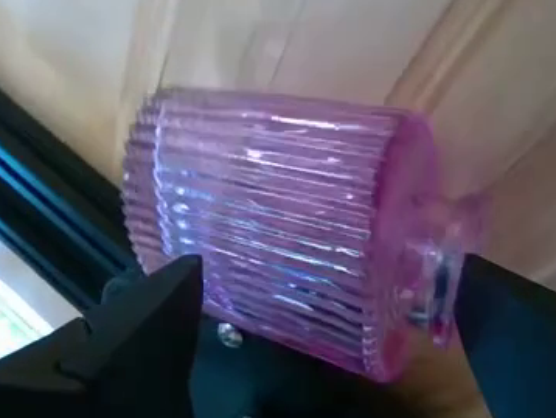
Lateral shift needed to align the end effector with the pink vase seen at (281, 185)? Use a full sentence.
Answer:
To be in line with the pink vase seen at (281, 185), the fingertips should slide 1.1cm left.
